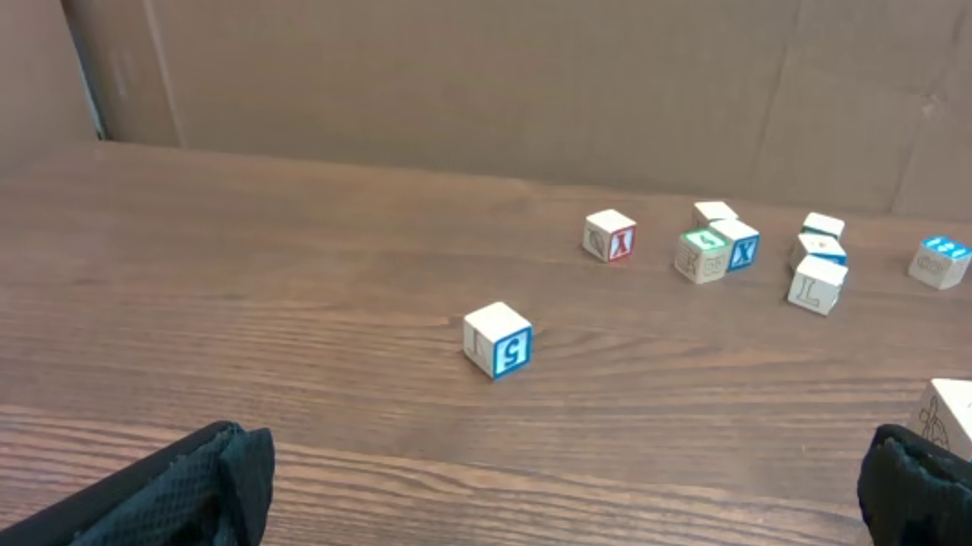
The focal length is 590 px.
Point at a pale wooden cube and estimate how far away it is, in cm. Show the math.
Position in the image: (496, 330)
Edges: (484, 309), (512, 370)
Span in the image = sqrt((512 - 484)**2 + (370 - 309)**2) = 67 px
Actual span ~ 4.1 cm
Depth = focal length * actual span / span in the image = 590 * 4.1 / 67 = 36.1 cm
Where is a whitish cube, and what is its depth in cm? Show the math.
Position in the image: (701, 253)
Edges: (696, 283), (709, 230)
Span in the image = sqrt((709 - 696)**2 + (283 - 230)**2) = 55 px
Actual span ~ 4.4 cm
Depth = focal length * actual span / span in the image = 590 * 4.4 / 55 = 47.2 cm
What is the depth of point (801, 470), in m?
0.311
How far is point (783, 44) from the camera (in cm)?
54.6
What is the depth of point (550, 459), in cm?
30.8
